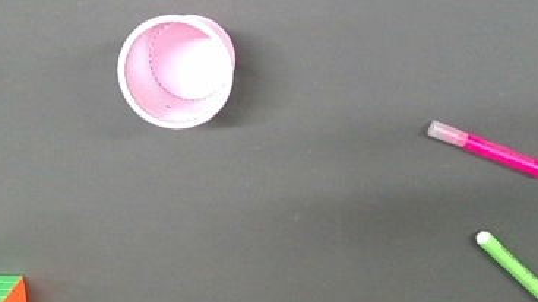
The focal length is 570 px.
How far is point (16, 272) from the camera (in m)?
0.591
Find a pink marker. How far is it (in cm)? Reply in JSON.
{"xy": [535, 168], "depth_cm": 55.1}
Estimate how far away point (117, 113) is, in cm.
54.7
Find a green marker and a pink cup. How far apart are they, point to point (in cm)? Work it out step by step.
Green marker: at (487, 241), depth ≈ 56.8 cm
Pink cup: at (179, 59), depth ≈ 52.2 cm
Difference in the image plane ≈ 35.0 cm
Depth difference = 56.8 − 52.2 = 4.6 cm
Total distance = √(difference in the image plane² + depth difference²) = √(35.0² + 4.6²) = 35.3 cm
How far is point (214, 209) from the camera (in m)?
0.573
